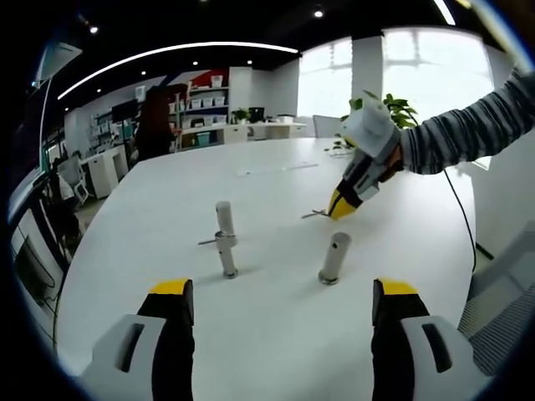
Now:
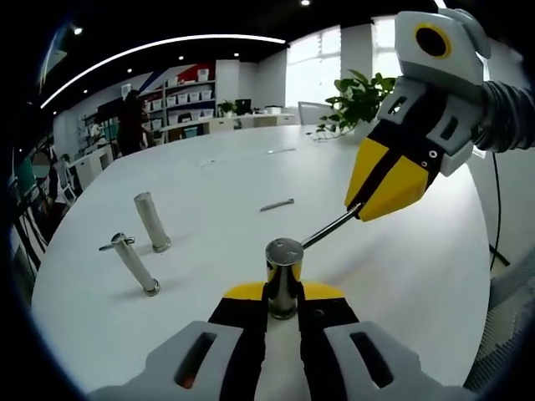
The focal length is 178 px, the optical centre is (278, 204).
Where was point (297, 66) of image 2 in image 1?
[309, 76]
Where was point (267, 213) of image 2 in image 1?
[307, 220]
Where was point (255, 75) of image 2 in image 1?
[268, 83]
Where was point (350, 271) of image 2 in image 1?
[369, 259]
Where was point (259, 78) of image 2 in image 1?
[272, 86]
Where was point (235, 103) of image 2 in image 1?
[248, 110]
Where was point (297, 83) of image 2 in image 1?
[309, 93]
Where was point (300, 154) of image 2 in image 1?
[323, 169]
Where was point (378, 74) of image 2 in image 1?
[388, 95]
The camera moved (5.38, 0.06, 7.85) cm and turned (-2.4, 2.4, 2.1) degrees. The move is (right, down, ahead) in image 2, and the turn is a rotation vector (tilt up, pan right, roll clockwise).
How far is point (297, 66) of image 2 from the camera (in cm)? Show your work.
In image 1: (309, 76)
Lens distortion: too large to triangulate
Depth by eye ≈ 314.4 cm
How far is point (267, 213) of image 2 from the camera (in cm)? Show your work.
In image 1: (307, 220)
Lens distortion: small
Corrected for the turn = (307, 220) rotated by (2.4, -2.4, -2.1) degrees = (300, 212)
Shift in x = 300 - 267 = 33 px
Pixels from centre = 300 - 278 = 22 px
Depth = (focal length × move right - pixels from centre × move ahead) / shift = (178 × 5.38 - 22 × 7.85) / 33 = (957.64 - 172.7) / 33 = 784.94 / 33 = 23.8 cm
